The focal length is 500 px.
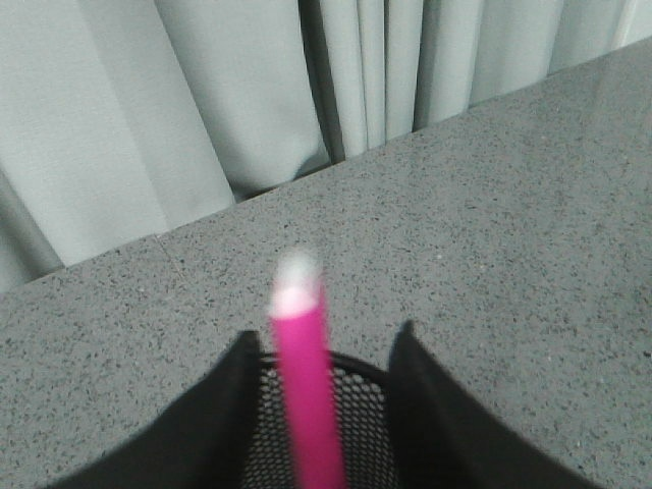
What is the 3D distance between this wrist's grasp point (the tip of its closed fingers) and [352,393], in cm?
3.6

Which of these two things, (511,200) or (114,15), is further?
(511,200)

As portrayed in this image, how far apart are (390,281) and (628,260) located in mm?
147

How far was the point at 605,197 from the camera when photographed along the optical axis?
0.36 m

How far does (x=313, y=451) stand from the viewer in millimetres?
86

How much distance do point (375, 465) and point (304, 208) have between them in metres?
0.24

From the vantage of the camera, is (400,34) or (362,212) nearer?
(362,212)

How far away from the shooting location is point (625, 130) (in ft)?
1.42

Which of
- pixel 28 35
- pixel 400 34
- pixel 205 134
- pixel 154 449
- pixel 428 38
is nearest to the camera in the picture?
pixel 154 449

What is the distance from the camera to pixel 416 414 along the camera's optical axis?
107 millimetres

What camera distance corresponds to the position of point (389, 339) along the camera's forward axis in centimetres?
27.5

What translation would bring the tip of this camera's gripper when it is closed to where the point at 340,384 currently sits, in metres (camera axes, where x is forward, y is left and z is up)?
(0.034, -0.005, -0.015)

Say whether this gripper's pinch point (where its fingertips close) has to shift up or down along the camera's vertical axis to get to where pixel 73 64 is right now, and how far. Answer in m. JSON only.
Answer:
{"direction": "up", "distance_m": 0.115}

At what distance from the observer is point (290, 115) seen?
407mm

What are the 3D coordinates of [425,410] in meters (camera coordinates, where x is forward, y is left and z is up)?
(0.100, -0.020, -0.037)

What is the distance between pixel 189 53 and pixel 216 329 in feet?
0.60

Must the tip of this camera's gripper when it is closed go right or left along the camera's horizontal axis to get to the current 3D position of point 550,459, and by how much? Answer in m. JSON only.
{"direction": "right", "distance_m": 0.030}

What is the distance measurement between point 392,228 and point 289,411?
271 millimetres

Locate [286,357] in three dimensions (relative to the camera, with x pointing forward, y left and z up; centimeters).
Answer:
(8.5, 0.7, -2.3)

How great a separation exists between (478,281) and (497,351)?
5.2 centimetres

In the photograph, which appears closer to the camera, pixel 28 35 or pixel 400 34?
pixel 28 35

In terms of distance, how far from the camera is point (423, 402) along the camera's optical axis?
102 millimetres

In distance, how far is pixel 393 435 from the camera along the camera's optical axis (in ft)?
0.43

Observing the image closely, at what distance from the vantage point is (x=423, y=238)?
1.112ft

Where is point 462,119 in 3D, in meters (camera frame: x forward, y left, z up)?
(0.464, -0.125, 0.096)

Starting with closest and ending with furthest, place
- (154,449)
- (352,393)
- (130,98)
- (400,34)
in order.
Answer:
(154,449)
(352,393)
(130,98)
(400,34)

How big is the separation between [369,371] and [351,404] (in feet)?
0.04
